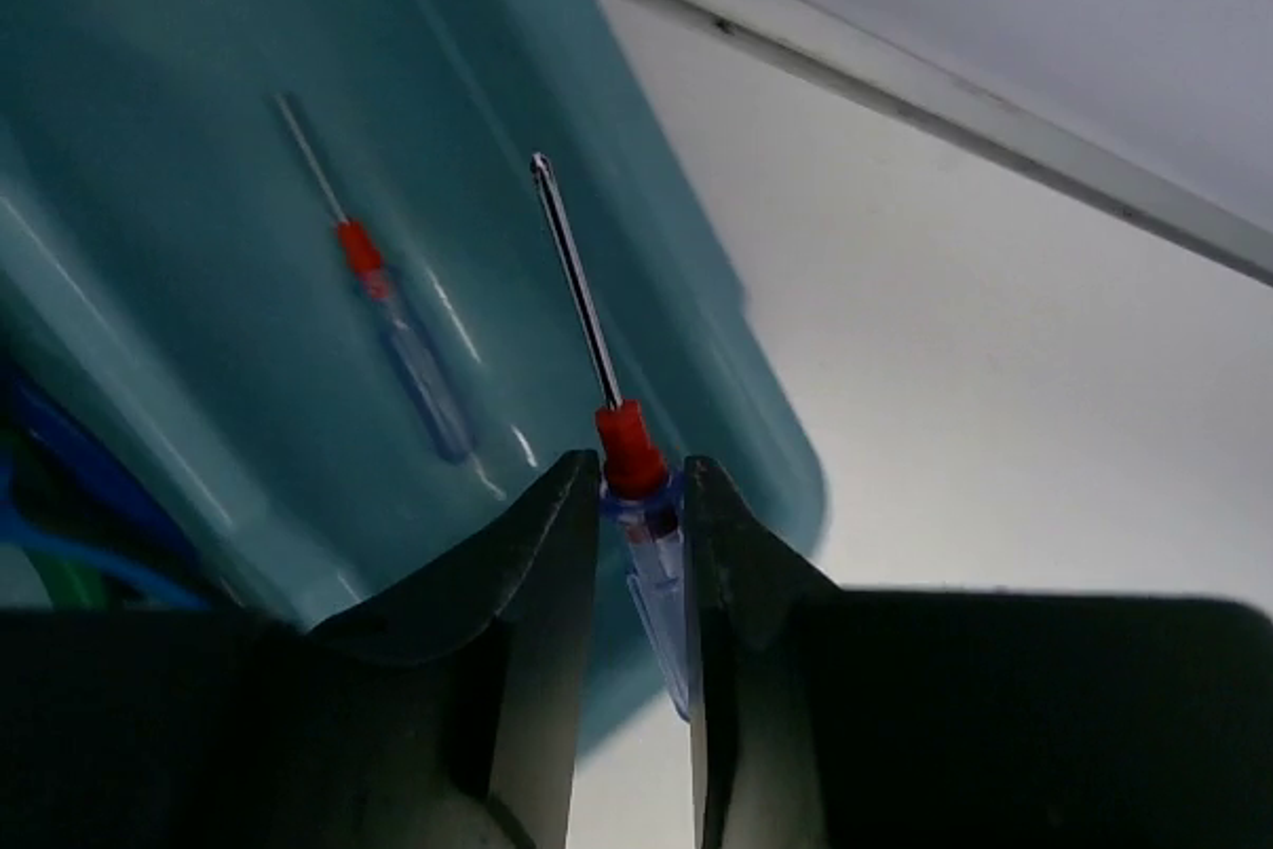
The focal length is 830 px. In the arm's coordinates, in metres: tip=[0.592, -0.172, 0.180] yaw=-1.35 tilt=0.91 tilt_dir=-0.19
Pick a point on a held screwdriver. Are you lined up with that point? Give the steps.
Held screwdriver: at (628, 444)
Spot straight below the gripper: (637, 471)
Gap right in the picture ≈ -0.006 m
Gap up in the picture ≈ 0.006 m
Picture right, in the arm's axes = (cos(yaw), sin(yaw)) = (cos(-1.35), sin(-1.35)) = (0.219, -0.976)
Picture up, in the arm's axes = (-sin(yaw), cos(yaw)) = (0.976, 0.219)
Move = gap right · picture right + gap up · picture up = -0.006 · (0.219, -0.976) + 0.006 · (0.976, 0.219) = (0.005, 0.007) m
New position = tip + move = (0.592, -0.172) + (0.005, 0.007) = (0.597, -0.165) m
Distance to move = √(0.005² + 0.007²) = 0.009 m
Lined up (within 0.02 m)? 0.009 < 0.02, so yes
